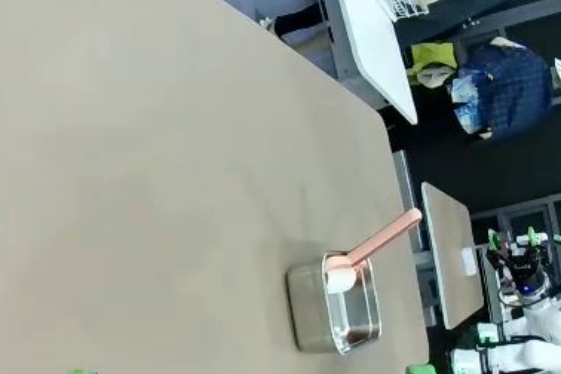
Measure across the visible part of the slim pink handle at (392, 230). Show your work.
Physical size ≈ 10.8 cm
Edge pixels: (350, 260), (420, 212)
Apparent size = sqrt((420 - 350)^2 + (260 - 212)^2) = 85 px
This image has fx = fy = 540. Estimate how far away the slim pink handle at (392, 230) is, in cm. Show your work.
Depth = focal length * physical size / apparent size = 540 * 10.8 / 85 = 68.6 cm
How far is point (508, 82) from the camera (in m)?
2.778
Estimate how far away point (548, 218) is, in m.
3.919
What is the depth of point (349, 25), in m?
1.258
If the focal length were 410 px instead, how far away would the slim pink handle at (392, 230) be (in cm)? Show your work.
Depth = focal length * physical size / apparent size = 410 * 10.8 / 85 = 52.1 cm
